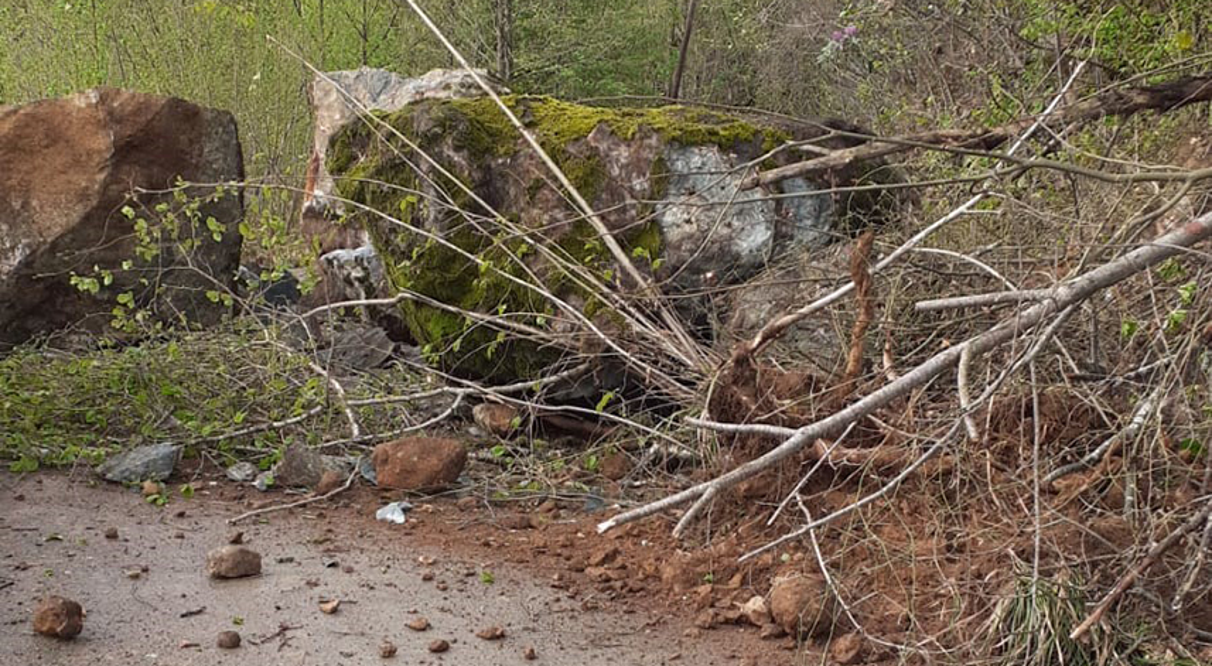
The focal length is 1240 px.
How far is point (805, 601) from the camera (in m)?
3.28
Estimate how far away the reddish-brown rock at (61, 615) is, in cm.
317.0
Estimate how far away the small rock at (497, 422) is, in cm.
534.4
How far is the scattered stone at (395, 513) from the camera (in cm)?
431.6
